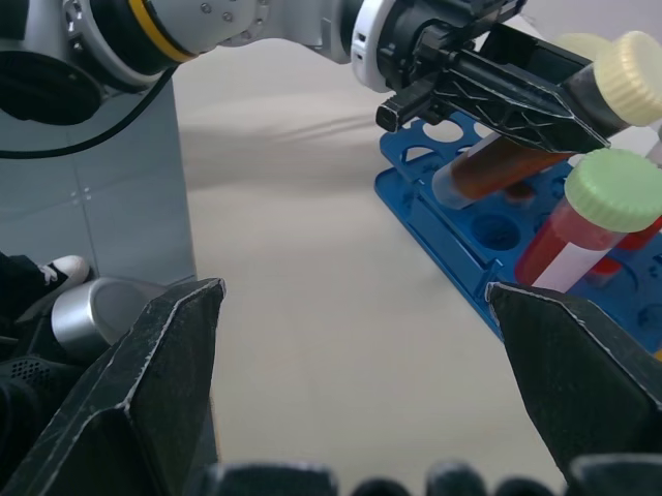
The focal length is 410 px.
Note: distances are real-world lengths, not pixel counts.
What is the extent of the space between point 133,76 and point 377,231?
17.9 cm

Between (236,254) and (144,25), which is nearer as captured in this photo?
(144,25)

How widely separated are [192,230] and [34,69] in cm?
12.5

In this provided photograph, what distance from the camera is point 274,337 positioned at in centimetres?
23.9

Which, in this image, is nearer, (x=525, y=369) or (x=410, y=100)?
(x=525, y=369)

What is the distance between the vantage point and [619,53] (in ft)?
0.467

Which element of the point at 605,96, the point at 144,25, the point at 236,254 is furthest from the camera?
the point at 236,254

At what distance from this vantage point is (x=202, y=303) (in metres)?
0.084

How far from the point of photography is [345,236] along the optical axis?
28.1 centimetres

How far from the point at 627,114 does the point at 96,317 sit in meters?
0.368

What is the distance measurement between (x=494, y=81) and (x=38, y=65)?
22.9cm

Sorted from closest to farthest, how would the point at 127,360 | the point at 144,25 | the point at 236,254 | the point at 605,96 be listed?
the point at 127,360
the point at 605,96
the point at 144,25
the point at 236,254

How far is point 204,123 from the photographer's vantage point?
1.135 ft

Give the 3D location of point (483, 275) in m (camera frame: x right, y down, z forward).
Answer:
(0.086, 0.015, 0.226)

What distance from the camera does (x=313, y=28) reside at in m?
0.216

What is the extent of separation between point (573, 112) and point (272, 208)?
0.636 ft

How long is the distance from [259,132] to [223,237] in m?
0.108

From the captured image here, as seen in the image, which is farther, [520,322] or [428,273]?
[428,273]

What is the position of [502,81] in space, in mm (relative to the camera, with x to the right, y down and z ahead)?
(70, -68, 164)

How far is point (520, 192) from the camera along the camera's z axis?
0.806 feet

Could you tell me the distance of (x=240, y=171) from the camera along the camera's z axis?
0.314 metres

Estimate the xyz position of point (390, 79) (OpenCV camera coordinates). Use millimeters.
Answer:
(31, -85, 204)

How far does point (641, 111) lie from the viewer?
0.145 metres
